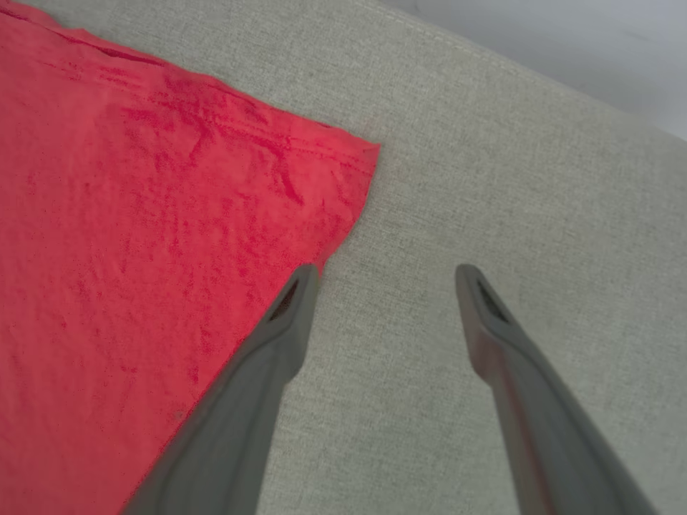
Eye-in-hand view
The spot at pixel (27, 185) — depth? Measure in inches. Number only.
7.1
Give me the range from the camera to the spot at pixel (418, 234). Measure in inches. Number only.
7.3
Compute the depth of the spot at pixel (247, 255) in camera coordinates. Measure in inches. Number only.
7.2
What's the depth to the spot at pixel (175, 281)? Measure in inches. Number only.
7.2
